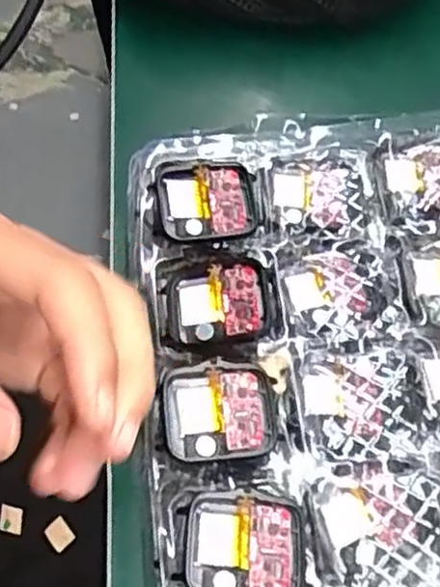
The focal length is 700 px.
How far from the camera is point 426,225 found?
32.0cm

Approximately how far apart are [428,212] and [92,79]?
106.1cm

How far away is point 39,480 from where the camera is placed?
230mm

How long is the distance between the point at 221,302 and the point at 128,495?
0.321 ft

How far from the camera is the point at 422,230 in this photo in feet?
1.049

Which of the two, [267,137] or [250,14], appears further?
[250,14]

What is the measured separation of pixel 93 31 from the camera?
1280mm

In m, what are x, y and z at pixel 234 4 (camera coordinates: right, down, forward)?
(0.009, -0.167, 0.401)

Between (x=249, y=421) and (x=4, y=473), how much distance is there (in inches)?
8.11

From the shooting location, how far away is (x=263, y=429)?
10.86 inches

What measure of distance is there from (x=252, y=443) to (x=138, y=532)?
7.8cm

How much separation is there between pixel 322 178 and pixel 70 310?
0.174 metres

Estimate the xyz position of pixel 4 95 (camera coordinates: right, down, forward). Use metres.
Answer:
(-0.392, -0.361, 1.252)

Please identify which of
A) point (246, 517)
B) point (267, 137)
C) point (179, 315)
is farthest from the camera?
point (267, 137)

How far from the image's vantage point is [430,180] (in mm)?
327

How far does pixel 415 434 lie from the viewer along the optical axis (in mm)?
279

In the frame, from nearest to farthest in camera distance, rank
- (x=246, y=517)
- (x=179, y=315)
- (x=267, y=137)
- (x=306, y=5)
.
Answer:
(x=246, y=517)
(x=179, y=315)
(x=267, y=137)
(x=306, y=5)

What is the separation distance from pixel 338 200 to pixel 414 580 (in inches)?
6.38

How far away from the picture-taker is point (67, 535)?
411 millimetres

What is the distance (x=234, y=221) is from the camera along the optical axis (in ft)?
1.029

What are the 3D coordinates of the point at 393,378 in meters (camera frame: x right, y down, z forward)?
(0.070, 0.035, 0.289)

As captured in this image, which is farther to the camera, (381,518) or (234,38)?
(234,38)
